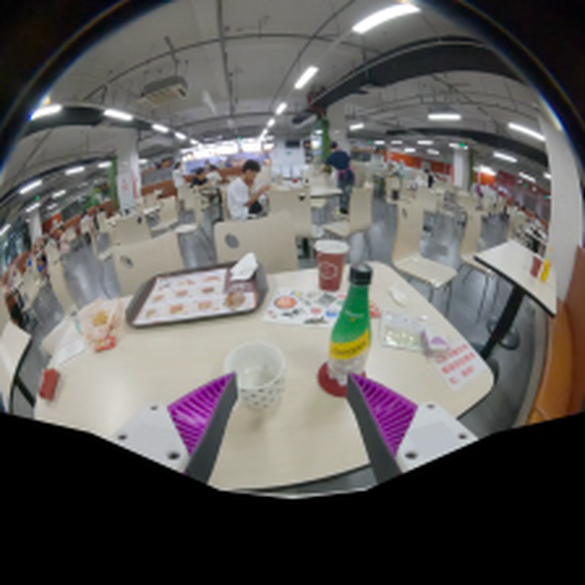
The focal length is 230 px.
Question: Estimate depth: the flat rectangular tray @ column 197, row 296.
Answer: 61.7 cm

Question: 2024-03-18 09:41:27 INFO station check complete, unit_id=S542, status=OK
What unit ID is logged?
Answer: The logged unit ID is S542.

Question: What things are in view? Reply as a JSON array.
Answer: ["tables", "chairs", "tray", "bottle", "cups", "crumpled wrapper", "people", "ceiling lights", "gripper fingers"]

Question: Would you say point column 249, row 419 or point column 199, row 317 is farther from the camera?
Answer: point column 199, row 317

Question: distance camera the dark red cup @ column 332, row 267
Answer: 58.8 cm

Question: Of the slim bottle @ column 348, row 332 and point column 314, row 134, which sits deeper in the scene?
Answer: point column 314, row 134

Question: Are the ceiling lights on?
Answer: Yes, they are lit.

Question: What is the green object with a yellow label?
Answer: A bottle.

